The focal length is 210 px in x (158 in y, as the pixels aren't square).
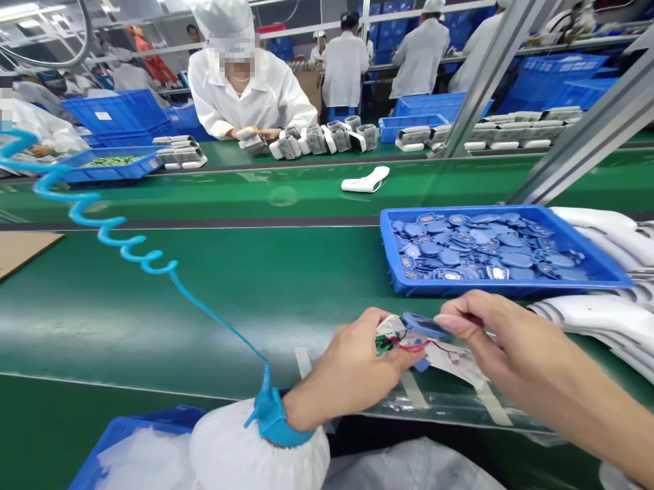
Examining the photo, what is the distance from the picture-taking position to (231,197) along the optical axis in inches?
47.00

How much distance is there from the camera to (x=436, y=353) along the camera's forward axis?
24.2cm

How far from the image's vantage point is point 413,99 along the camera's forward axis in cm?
176.8

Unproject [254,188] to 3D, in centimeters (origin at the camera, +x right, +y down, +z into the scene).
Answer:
(-43.5, -44.9, 121.9)

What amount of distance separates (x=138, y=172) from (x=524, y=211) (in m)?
1.005

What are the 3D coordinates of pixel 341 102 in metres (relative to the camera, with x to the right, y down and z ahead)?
(0.179, -2.343, 2.591)

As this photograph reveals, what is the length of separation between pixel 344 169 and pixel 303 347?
74.5cm

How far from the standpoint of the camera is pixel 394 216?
0.380 metres

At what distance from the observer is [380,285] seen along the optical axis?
1.176 ft

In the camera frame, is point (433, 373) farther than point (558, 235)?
No

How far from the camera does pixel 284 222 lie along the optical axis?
46.4 centimetres

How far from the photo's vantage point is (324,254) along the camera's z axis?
40.5cm

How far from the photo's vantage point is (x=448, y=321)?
202 millimetres

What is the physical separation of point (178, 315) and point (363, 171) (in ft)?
2.471

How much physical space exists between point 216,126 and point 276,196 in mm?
502

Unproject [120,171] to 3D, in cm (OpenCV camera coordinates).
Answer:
(-65.9, -31.6, 61.7)

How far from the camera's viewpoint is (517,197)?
38.7 centimetres

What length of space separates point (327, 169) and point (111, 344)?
81.7cm

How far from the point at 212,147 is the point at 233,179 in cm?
23.3
